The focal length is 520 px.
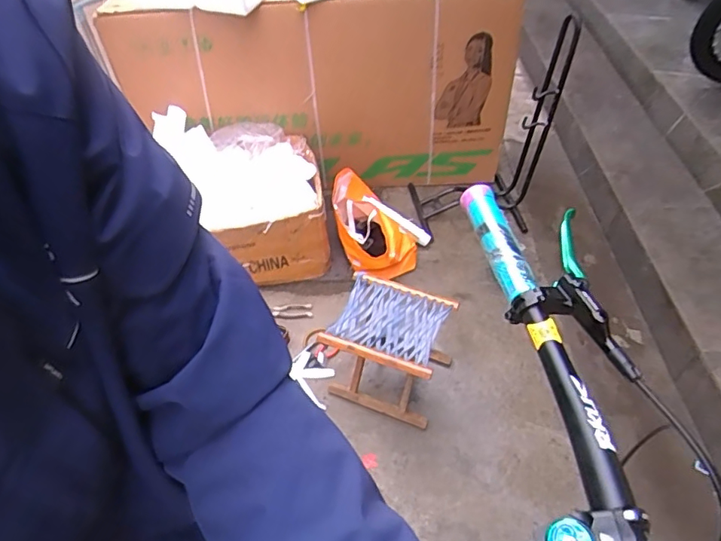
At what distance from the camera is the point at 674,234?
1.580m

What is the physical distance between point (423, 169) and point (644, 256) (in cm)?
84.5

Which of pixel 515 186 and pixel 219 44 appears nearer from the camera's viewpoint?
pixel 219 44

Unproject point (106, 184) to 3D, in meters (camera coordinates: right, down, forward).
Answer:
(-0.122, -0.041, 0.244)

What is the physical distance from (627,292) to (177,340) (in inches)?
65.84

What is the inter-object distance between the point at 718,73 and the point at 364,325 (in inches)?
56.95

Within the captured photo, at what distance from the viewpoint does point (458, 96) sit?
5.907 ft

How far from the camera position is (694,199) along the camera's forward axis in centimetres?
166.5

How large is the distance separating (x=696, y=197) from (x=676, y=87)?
0.404 m

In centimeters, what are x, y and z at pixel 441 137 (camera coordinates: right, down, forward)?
(30.0, -49.3, 193.6)

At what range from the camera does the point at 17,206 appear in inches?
8.36

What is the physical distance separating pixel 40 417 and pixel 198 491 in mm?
117

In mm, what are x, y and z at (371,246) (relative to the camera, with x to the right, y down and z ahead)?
(34, -80, 1740)

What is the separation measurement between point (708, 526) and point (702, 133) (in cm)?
112.2

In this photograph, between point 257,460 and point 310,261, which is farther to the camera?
point 310,261

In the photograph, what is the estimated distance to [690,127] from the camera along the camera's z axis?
1.715 meters

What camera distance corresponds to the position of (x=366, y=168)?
195.6 centimetres

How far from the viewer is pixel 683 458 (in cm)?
131.0

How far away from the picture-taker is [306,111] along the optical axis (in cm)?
183.9

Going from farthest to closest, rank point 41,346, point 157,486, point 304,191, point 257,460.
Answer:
point 304,191, point 157,486, point 257,460, point 41,346

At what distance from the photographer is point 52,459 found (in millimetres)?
253

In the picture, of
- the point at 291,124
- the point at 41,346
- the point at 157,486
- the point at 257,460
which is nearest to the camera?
the point at 41,346

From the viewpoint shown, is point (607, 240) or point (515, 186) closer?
point (607, 240)
